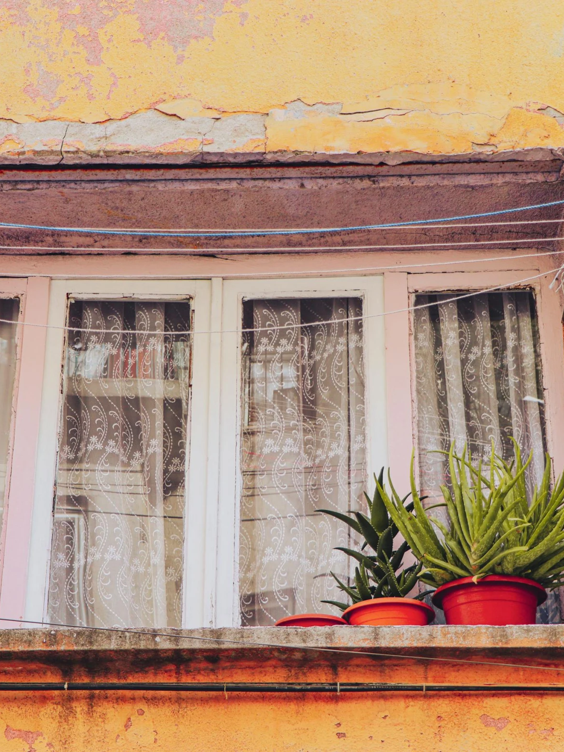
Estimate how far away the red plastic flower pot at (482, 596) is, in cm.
333.2
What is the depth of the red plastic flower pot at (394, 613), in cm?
338.3
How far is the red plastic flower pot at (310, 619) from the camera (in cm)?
341.6
